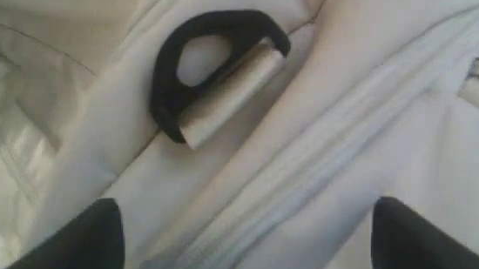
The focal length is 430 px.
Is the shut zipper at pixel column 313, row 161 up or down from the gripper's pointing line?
up
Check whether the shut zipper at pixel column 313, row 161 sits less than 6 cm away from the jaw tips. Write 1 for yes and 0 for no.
1
